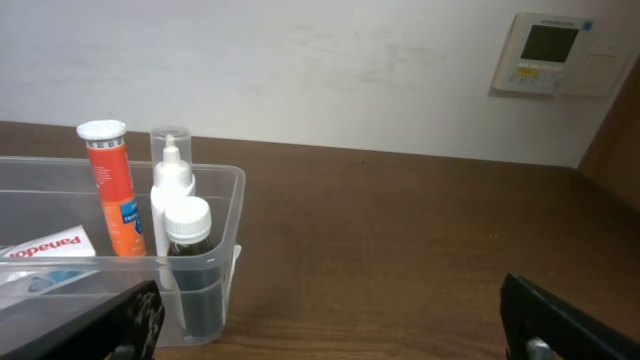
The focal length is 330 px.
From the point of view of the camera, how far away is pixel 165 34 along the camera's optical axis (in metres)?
0.527

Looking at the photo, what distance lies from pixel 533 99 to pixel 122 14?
28.08 inches

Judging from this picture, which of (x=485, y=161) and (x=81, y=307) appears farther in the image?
(x=485, y=161)

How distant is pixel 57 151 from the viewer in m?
0.503

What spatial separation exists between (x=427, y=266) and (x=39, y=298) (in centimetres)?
33.1

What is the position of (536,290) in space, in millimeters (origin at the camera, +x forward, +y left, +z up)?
(78, -52, -27)

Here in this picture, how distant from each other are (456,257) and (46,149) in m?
0.616

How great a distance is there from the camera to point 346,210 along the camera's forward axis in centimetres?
43.9

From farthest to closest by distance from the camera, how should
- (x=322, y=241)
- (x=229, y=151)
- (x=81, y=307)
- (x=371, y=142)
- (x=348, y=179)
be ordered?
(x=371, y=142) > (x=229, y=151) > (x=348, y=179) > (x=322, y=241) > (x=81, y=307)

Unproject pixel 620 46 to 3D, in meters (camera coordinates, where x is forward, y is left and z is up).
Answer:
(0.538, -0.497, 0.221)

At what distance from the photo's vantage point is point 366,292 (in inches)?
12.46

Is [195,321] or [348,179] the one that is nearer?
[195,321]

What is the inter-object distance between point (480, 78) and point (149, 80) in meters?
0.577

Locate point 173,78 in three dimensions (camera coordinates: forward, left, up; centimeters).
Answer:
(56.3, 25.4, 17.6)

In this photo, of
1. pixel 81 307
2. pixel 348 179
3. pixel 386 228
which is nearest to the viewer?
pixel 81 307

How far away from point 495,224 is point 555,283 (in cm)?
10.6

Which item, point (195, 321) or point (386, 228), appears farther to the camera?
point (386, 228)

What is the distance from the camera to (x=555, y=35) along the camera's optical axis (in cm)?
52.7

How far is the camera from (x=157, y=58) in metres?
0.545

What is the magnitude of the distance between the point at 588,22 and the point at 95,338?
2.341ft

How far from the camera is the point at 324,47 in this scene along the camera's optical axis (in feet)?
1.774

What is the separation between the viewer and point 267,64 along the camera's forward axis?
1.818 ft

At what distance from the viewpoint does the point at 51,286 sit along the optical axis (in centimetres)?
19.2
